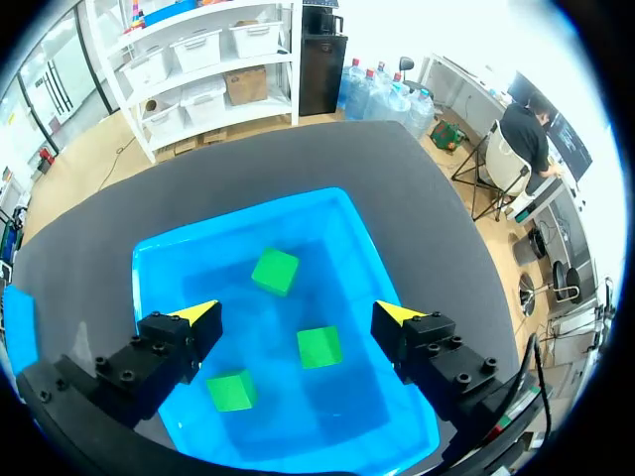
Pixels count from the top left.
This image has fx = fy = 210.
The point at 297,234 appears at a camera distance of 7.0 inches.
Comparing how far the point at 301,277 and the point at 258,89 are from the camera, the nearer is the point at 301,277.
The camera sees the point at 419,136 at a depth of 48.2 inches.
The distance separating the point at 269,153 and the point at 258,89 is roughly 50.5 inches.
